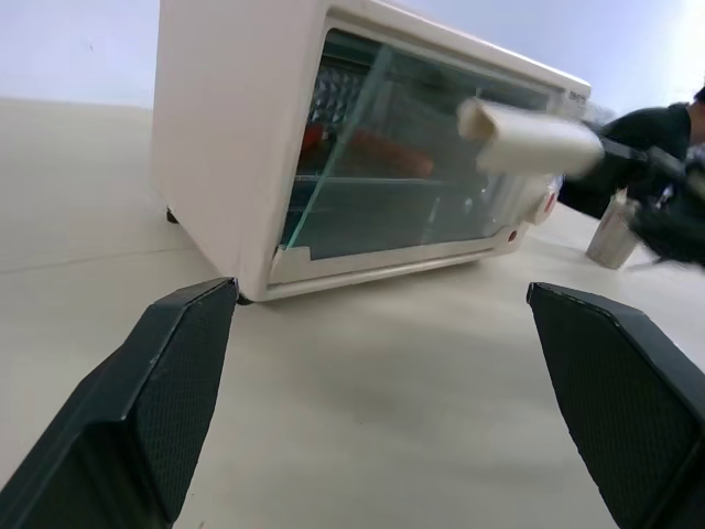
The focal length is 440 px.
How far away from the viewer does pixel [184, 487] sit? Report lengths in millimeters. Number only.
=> 72
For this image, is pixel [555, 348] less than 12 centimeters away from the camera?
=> Yes.
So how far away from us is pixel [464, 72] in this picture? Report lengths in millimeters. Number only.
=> 269
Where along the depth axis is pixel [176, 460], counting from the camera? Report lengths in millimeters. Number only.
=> 69
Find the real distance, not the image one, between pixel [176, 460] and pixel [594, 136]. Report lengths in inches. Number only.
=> 11.9
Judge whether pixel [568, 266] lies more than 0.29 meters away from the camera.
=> Yes.
